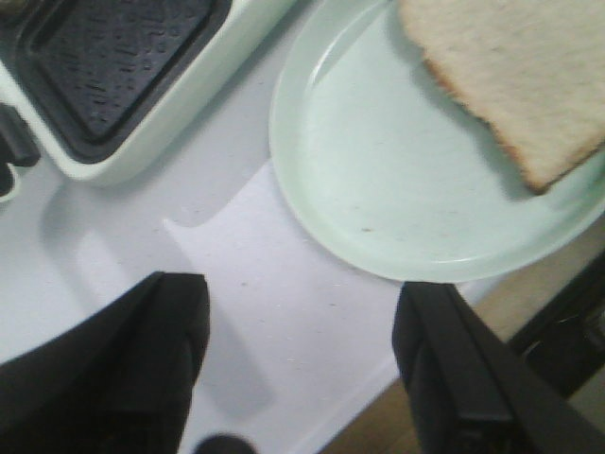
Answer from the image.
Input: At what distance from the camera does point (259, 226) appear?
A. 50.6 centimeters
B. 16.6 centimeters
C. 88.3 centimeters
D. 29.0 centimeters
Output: D. 29.0 centimeters
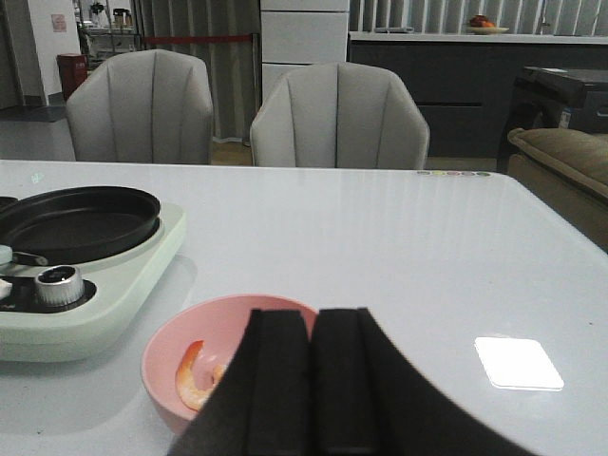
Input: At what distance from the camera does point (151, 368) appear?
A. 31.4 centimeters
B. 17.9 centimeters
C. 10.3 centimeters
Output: A. 31.4 centimeters
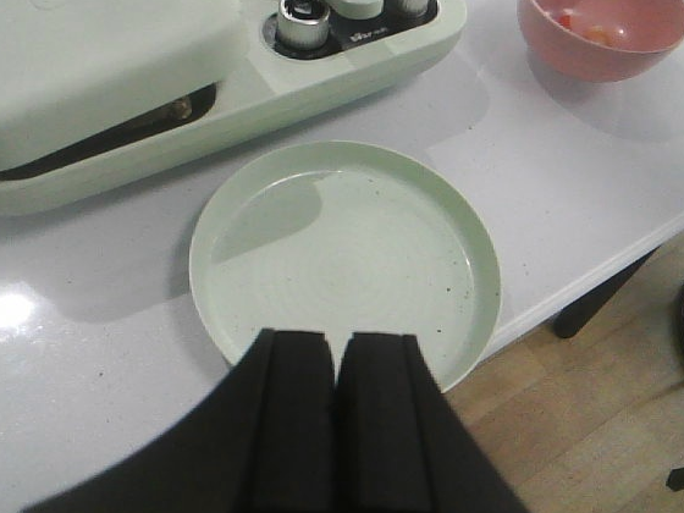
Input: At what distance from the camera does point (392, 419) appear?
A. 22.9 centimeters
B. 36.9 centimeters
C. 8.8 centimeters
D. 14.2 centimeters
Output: C. 8.8 centimeters
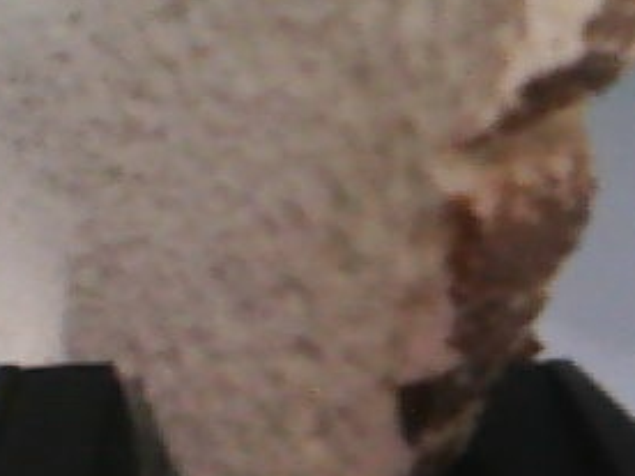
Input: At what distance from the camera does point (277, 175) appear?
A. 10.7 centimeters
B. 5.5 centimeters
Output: A. 10.7 centimeters
